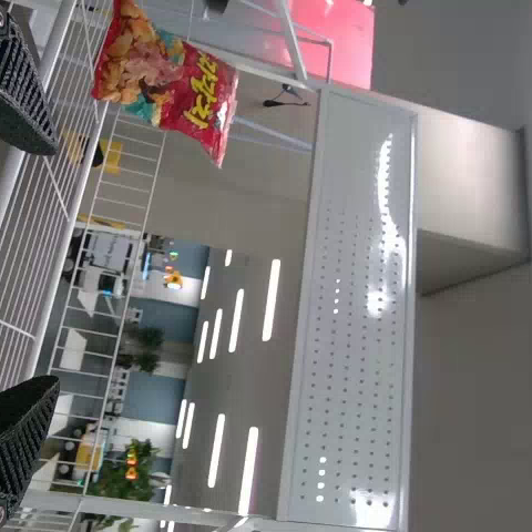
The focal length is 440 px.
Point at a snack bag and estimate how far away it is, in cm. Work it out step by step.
Location: (166, 82)
Edges: (104, 43), (233, 115)
Size in the image = sqrt((233 - 104)**2 + (115 - 43)**2) = 148 px
Physical size ~ 21.3 cm
Depth = focal length * physical size / size in the image = 440 * 21.3 / 148 = 63.3 cm
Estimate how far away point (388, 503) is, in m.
0.600
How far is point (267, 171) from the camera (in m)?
1.847
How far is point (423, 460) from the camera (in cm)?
238.6
